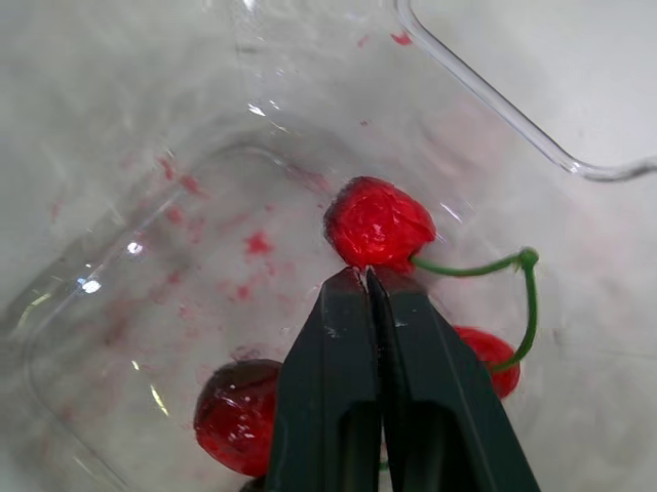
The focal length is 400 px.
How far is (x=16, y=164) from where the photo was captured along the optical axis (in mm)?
117

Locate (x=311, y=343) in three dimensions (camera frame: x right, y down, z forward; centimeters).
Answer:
(-0.3, 1.7, 6.8)

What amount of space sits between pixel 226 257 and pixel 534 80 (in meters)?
0.116

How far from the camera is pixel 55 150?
0.389ft

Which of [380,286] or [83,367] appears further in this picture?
[83,367]

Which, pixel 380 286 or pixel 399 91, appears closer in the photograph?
pixel 380 286

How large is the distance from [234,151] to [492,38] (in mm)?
93

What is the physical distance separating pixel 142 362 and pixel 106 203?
0.157ft

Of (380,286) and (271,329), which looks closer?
(380,286)

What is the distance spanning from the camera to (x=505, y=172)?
126 millimetres

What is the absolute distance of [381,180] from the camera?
0.120 m

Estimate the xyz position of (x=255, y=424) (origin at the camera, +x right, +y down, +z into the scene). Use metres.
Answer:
(-0.018, 0.044, 0.099)

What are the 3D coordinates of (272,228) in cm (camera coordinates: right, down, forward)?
(-1.7, -0.6, 12.4)

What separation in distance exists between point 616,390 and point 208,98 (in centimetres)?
15.3

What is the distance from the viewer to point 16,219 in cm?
11.6

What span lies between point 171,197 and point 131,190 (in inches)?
0.46

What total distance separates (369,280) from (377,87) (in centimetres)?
6.5

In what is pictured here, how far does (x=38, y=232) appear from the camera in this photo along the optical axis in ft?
0.380

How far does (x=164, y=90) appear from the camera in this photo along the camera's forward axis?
124 mm

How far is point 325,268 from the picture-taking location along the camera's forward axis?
122 mm

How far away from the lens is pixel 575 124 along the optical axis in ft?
0.429
